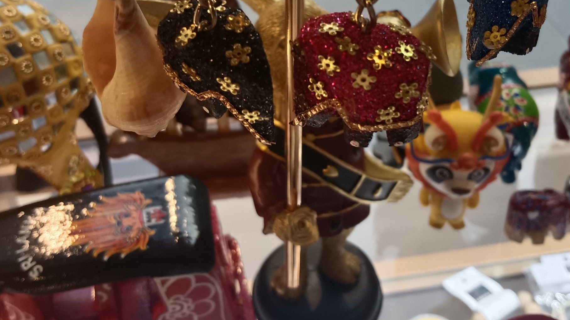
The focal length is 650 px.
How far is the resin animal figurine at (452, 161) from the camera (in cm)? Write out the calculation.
Edges: (499, 75), (432, 226)
Actual size ≈ 10.2 cm
Apparent size = √((499 − 432)² + (226 − 75)²) = 165 px
Distance from the camera = focal length × actual size ÷ apparent size = 650 × 10.2 ÷ 165 = 40.2 cm
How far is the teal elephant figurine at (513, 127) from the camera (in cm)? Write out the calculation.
Edges: (469, 63), (514, 180)
Actual size ≈ 8.9 cm
Apparent size = √((514 − 469)² + (180 − 63)²) = 125 px
Distance from the camera = focal length × actual size ÷ apparent size = 650 × 8.9 ÷ 125 = 46.3 cm
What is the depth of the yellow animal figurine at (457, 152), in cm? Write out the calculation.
Edges: (499, 75), (434, 227)
Actual size ≈ 9.9 cm
Apparent size = √((499 − 434)² + (227 − 75)²) = 165 px
Distance from the camera = focal length × actual size ÷ apparent size = 650 × 9.9 ÷ 165 = 39.0 cm
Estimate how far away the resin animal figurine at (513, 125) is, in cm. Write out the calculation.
Edges: (470, 62), (515, 180)
Actual size ≈ 8.9 cm
Apparent size = √((515 − 470)² + (180 − 62)²) = 126 px
Distance from the camera = focal length × actual size ÷ apparent size = 650 × 8.9 ÷ 126 = 45.9 cm
